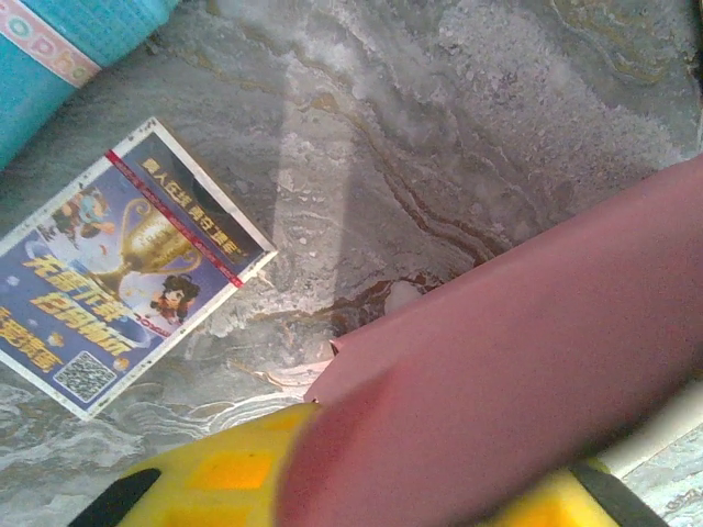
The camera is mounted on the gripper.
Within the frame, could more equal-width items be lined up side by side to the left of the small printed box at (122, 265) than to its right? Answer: No.
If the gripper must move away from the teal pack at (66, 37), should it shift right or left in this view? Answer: Right.
